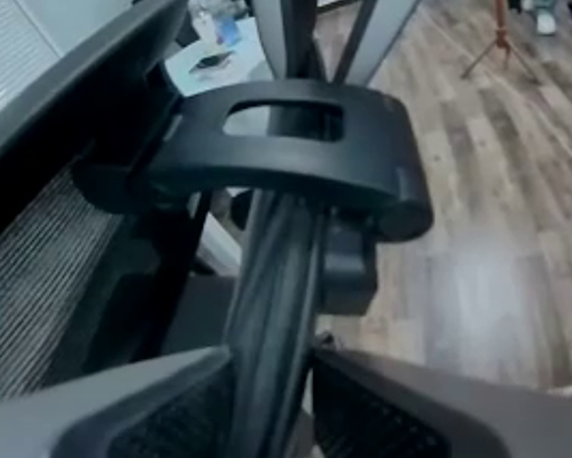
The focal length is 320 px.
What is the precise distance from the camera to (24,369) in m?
0.41

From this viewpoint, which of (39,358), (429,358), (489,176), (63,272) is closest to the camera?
(39,358)

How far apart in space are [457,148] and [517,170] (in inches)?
11.86

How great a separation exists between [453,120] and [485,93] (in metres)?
0.30

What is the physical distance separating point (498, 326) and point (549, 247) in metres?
0.37

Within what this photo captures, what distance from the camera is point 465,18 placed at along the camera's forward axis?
82.77 inches

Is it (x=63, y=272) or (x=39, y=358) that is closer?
(x=39, y=358)

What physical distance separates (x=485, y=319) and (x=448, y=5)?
269.5 cm

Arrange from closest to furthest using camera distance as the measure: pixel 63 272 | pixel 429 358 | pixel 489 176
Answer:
pixel 63 272, pixel 429 358, pixel 489 176

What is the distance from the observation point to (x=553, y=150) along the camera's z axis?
1221 mm

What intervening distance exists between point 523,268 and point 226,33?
1.43 metres

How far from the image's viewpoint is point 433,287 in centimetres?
114.3

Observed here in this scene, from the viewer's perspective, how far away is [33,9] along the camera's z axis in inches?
37.53

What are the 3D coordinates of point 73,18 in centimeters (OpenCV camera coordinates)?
(-99.6, -99.4, 115.1)

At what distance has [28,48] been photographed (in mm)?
958

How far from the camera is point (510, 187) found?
122.5cm

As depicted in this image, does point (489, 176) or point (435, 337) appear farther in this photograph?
point (489, 176)

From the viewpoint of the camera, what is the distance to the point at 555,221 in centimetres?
106.8

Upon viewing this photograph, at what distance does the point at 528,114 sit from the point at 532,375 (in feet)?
4.03

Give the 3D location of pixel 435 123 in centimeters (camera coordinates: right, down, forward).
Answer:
(80.6, -55.0, 160.2)

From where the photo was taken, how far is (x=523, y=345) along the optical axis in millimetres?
911

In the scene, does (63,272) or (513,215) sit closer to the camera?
(63,272)

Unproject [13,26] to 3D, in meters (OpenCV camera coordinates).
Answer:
(-1.083, -0.800, 0.884)
